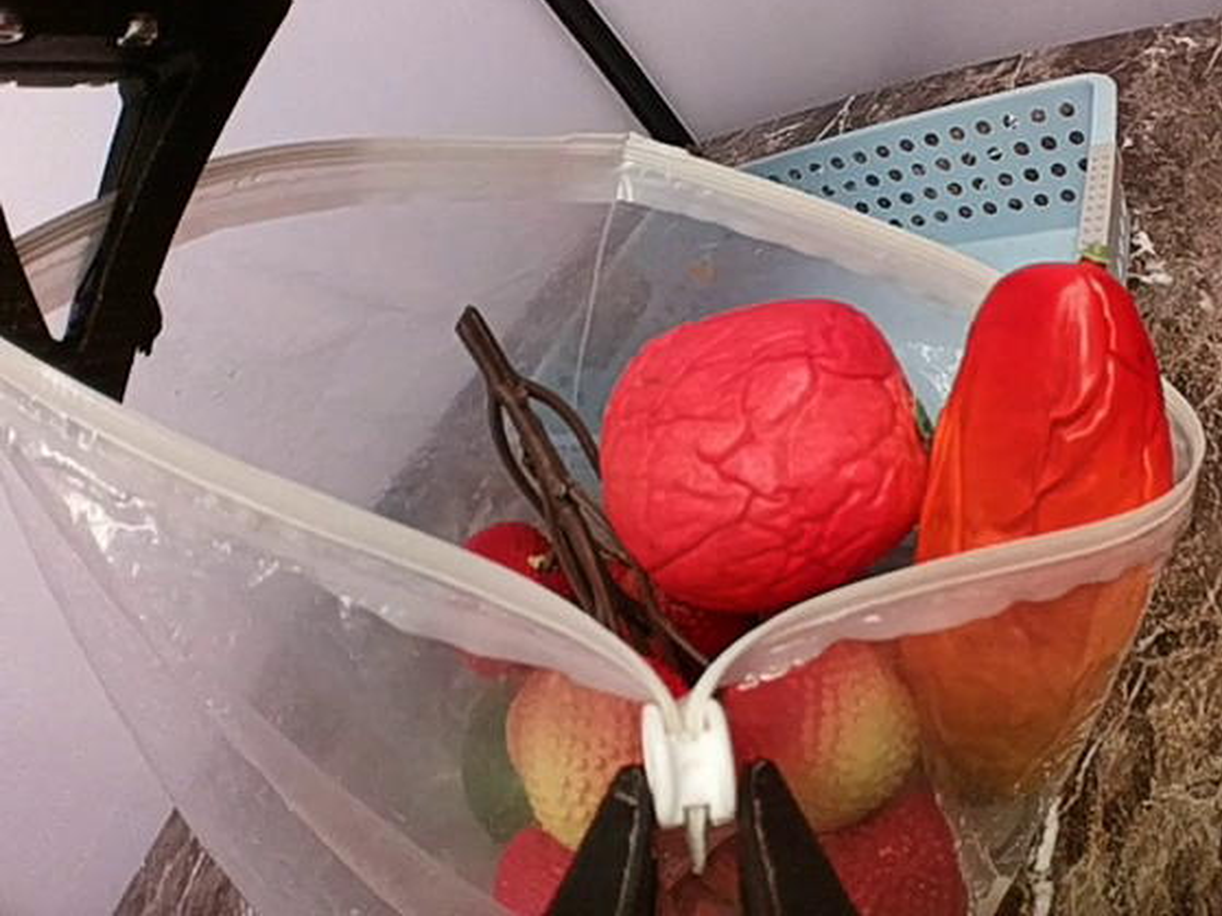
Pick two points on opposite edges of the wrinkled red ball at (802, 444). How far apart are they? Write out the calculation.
Real span: about 6.2 cm
Endpoints: (607, 506), (914, 410)
Apparent span = sqrt((914 - 607)^2 + (506 - 410)^2) = 322 px
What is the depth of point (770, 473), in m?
0.130
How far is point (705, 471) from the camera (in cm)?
13.3
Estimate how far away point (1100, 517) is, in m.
0.104
